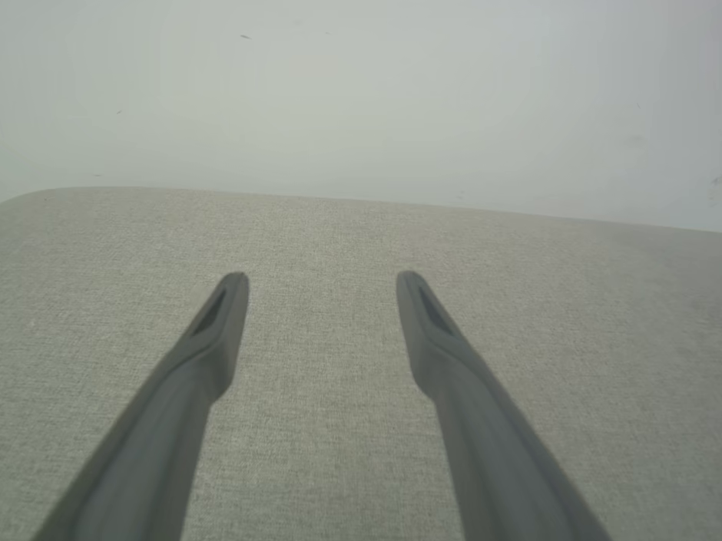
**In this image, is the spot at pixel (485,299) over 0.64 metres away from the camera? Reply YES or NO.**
NO

